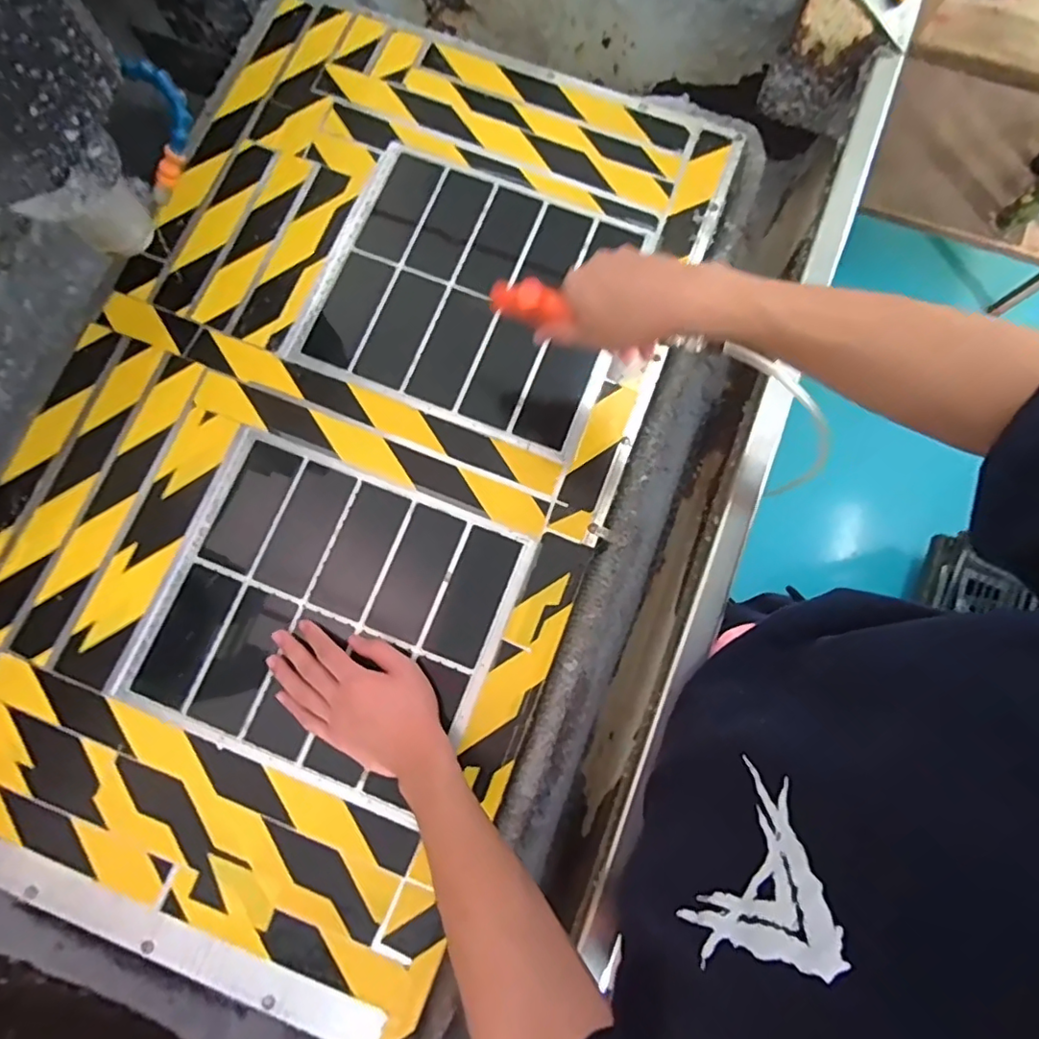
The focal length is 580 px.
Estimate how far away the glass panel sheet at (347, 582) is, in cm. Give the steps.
Edges: (179, 560), (474, 678)
Actual size ≈ 31.2 cm
Size in pixels = √((474 - 179)² + (678 - 560)²) = 318 px
Distance = focal length · actual size / size in pixels = 580 · 31.2 / 318 = 56.9 cm
